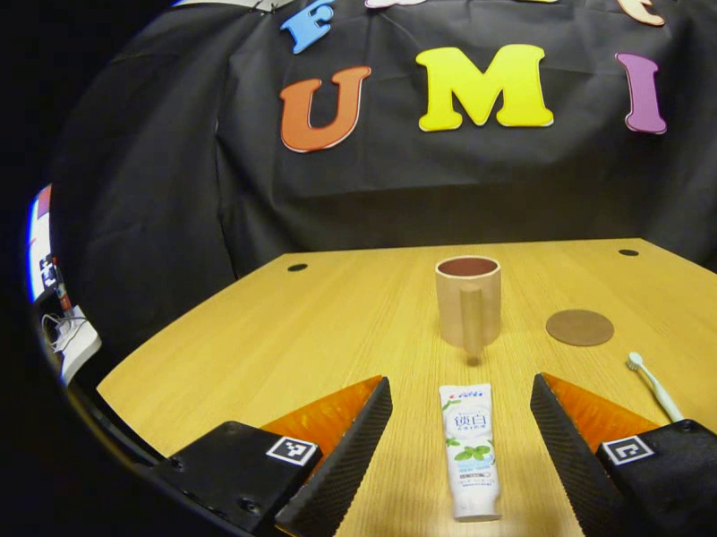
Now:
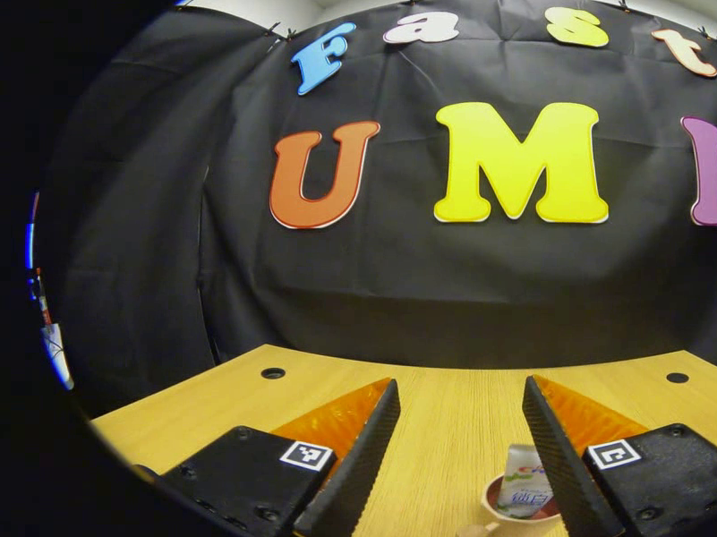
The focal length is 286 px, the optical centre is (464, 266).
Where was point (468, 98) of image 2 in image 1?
[440, 45]
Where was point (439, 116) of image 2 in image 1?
[418, 59]
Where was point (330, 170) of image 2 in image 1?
[333, 104]
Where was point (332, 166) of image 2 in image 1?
[334, 101]
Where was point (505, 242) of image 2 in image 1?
[475, 142]
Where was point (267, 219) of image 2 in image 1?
[280, 148]
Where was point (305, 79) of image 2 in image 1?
[298, 41]
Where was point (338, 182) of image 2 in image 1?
[341, 112]
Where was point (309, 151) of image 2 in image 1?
[311, 94]
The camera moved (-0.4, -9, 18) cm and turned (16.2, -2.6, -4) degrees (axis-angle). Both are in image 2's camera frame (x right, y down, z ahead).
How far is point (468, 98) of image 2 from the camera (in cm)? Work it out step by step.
Match in image 1: (440, 45)
Lens distortion: too large to triangulate
Estimated depth ≈ 49.6 cm
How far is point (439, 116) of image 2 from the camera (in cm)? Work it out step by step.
Match in image 1: (418, 59)
Lens distortion: too large to triangulate
Estimated depth ≈ 49.9 cm
